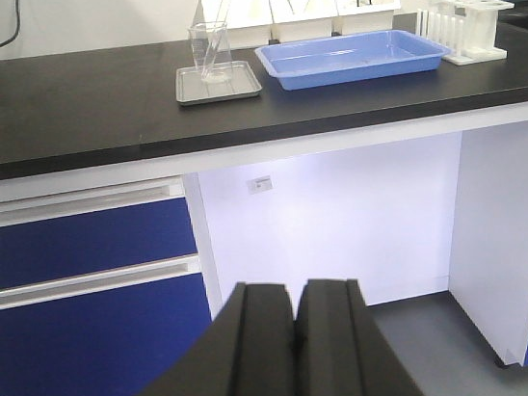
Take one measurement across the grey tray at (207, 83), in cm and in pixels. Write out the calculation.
True span ≈ 14.3 cm
Edge pixels: (177, 87), (254, 77)
Span in pixels = √((254 − 177)² + (87 − 77)²) = 78 px
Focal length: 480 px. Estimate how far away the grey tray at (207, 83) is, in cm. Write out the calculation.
Depth = focal length × true span / span in pixels = 480 × 14.3 / 78 = 88.0 cm
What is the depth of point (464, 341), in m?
1.232
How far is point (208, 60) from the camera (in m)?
0.866
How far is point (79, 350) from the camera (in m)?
0.800
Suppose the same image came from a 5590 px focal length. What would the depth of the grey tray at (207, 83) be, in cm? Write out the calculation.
Depth = focal length × true span / span in pixels = 5590 × 14.3 / 78 = 1024.8 cm
